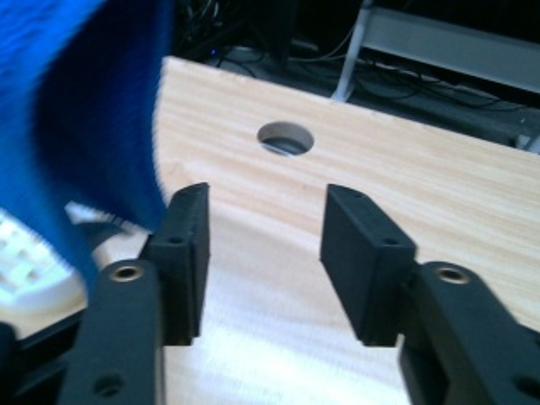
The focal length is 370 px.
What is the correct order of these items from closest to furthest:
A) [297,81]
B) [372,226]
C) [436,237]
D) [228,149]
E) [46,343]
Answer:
1. [46,343]
2. [372,226]
3. [436,237]
4. [228,149]
5. [297,81]

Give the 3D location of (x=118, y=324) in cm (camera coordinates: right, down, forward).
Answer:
(-2.3, 1.9, 5.5)

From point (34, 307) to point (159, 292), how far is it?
0.523ft

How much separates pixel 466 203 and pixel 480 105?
5.454ft

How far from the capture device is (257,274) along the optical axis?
0.736 feet

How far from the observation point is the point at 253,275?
0.733ft

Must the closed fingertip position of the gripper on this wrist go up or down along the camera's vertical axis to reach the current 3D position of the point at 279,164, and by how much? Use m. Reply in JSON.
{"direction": "up", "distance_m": 0.037}

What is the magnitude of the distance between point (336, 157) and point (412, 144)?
0.078m

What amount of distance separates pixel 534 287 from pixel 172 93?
328 millimetres

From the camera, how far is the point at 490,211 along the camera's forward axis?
28.9cm

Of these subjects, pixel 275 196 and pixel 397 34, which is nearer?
pixel 275 196

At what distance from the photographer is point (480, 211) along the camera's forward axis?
0.288m

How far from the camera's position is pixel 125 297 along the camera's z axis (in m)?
0.061

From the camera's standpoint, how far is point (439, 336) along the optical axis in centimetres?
6.2

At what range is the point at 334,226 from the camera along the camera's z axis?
3.80 inches

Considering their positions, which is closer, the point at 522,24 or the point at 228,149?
the point at 228,149

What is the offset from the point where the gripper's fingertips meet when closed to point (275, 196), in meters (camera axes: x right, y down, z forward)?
(0.005, -0.011, 0.161)

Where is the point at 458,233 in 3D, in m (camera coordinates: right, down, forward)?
(0.131, 0.022, 0.270)

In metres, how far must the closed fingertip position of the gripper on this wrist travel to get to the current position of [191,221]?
0.036

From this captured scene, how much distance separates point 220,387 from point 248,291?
5.5cm

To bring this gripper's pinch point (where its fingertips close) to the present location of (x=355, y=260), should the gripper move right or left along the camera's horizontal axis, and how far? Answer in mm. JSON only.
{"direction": "right", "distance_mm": 20}

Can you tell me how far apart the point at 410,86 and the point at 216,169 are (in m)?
1.707

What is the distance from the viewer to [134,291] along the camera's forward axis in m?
0.063

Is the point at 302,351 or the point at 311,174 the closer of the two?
the point at 302,351

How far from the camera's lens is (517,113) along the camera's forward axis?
1.686 m

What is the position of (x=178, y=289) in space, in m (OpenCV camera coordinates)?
(-0.019, 0.018, 0.073)

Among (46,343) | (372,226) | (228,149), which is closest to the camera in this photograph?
(46,343)
